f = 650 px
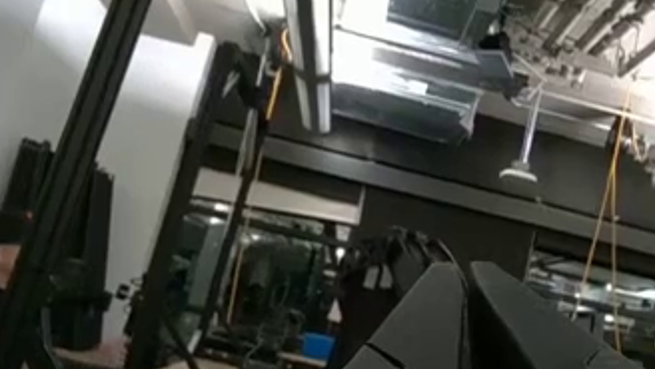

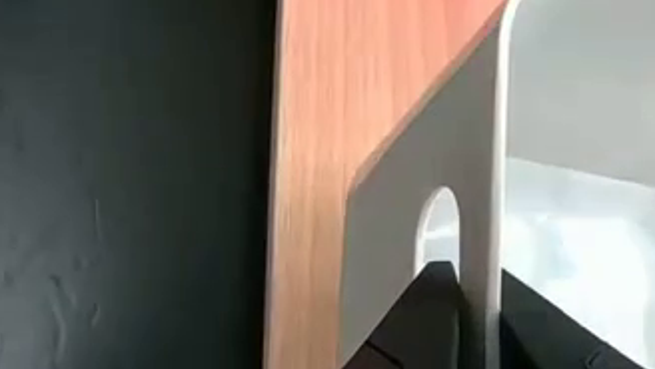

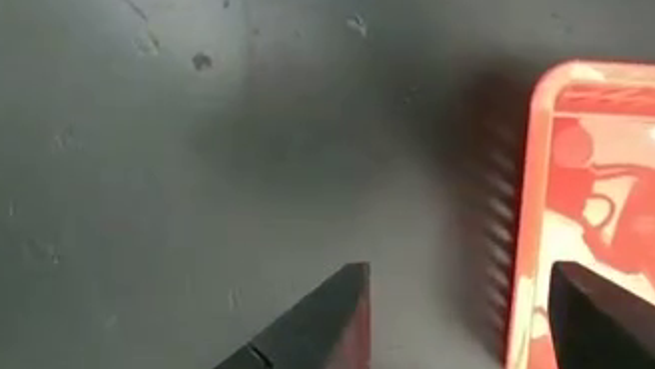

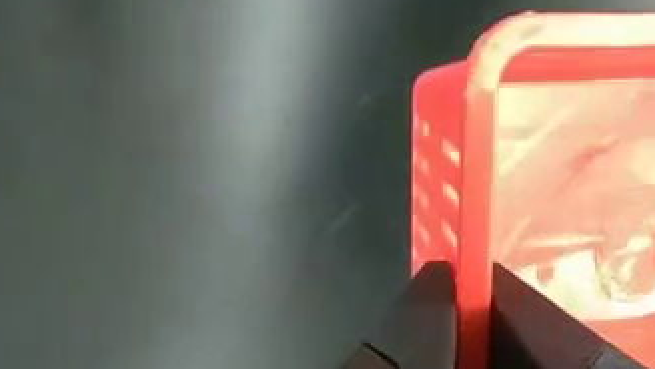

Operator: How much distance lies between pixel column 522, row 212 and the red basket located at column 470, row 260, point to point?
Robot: 0.3 feet
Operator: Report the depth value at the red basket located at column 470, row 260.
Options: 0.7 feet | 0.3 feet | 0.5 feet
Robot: 0.3 feet
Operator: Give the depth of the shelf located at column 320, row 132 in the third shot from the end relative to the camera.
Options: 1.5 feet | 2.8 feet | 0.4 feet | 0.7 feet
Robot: 0.7 feet
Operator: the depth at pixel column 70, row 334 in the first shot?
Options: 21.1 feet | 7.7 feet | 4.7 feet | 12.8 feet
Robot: 7.7 feet
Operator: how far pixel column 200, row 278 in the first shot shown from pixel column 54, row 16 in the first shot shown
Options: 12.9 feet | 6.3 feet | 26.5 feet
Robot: 6.3 feet
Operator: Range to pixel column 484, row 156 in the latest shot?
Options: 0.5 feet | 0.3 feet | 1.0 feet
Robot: 0.3 feet
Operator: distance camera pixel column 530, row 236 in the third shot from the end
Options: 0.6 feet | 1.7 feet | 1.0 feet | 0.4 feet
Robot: 0.6 feet
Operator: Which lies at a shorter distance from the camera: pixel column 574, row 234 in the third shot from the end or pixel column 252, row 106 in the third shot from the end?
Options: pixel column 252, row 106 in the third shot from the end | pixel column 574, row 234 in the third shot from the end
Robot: pixel column 574, row 234 in the third shot from the end
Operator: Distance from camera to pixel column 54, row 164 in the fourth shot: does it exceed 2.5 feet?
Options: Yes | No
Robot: No
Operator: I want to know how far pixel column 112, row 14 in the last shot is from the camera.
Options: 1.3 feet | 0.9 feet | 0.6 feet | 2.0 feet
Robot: 1.3 feet
